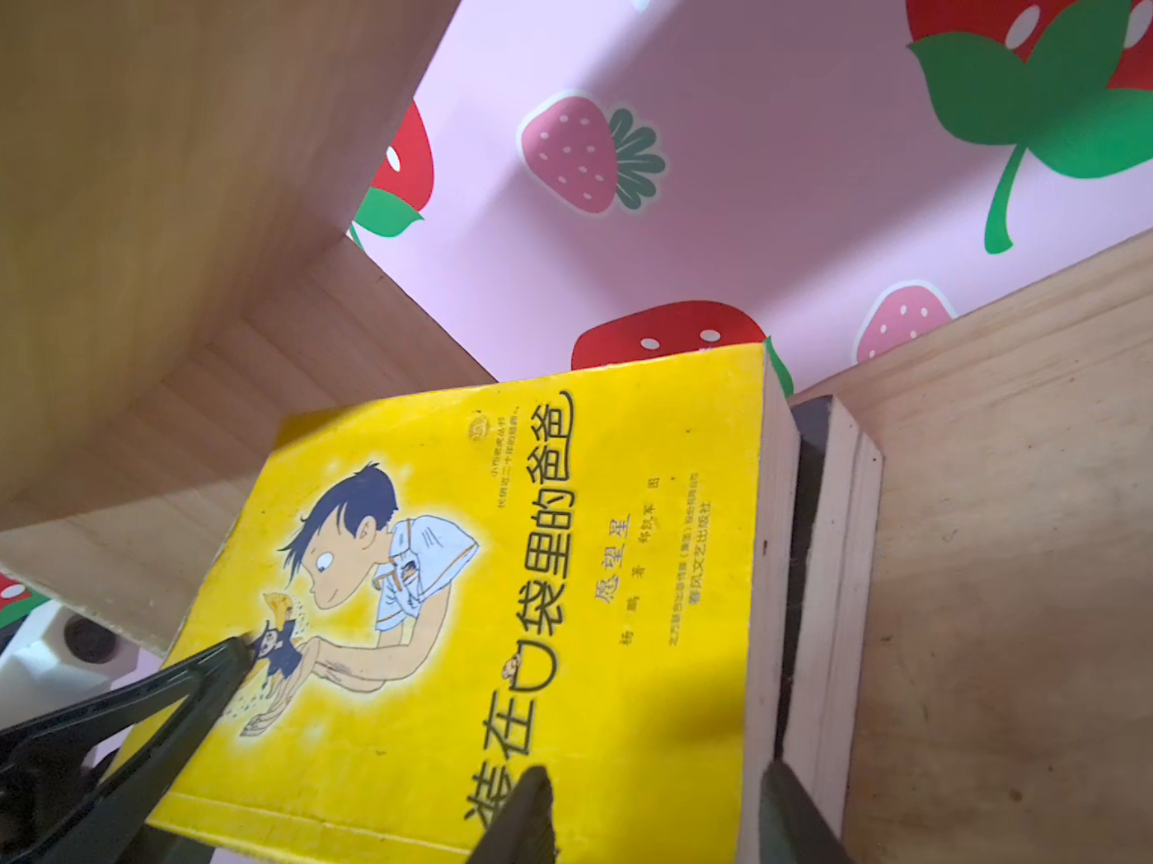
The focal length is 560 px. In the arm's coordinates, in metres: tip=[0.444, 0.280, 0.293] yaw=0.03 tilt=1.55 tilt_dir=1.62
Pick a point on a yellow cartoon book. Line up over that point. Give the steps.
Yellow cartoon book: pixel (497, 578)
Going straight down, the gripper lands at: (728, 857)
Error right in the picture ≈ -0.037 m
Error up in the picture ≈ 0.066 m
Picture right, in the arm's axes = (cos(yaw), sin(yaw)) = (cos(0.03), sin(0.03)) = (1.000, 0.030)
Picture up, in the arm's axes = (-sin(yaw), cos(yaw)) = (-0.030, 1.000)
Move = error right × picture right + error up × picture up = -0.037 × (1.000, 0.030) + 0.066 × (-0.030, 1.000) = (-0.039, 0.065) m
New position = tip + move = (0.444, 0.280) + (-0.039, 0.065) = (0.405, 0.345) m
Distance to move = √((-0.039)² + 0.065²) = 0.076 m
Lined up before the move (within 0.02 m)? 0.076 ≥ 0.02, so no
